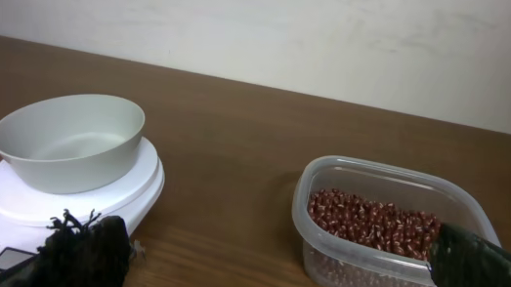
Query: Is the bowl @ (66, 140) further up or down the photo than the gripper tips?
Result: up
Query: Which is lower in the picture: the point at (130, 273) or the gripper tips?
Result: the point at (130, 273)
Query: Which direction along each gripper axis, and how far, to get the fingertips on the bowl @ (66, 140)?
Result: left by 23.2 cm, down by 8.7 cm and forward by 22.0 cm
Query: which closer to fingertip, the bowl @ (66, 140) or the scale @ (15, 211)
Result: the scale
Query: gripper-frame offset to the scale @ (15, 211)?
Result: left by 22.4 cm, down by 10.6 cm and forward by 13.2 cm
